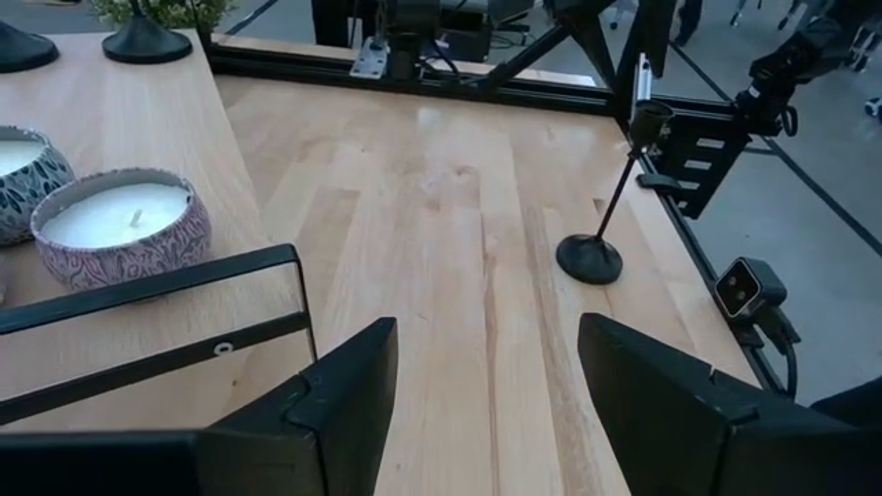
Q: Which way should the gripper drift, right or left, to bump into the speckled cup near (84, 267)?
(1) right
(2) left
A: (2)
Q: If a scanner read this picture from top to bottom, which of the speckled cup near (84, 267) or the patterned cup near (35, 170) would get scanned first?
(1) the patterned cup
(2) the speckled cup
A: (1)
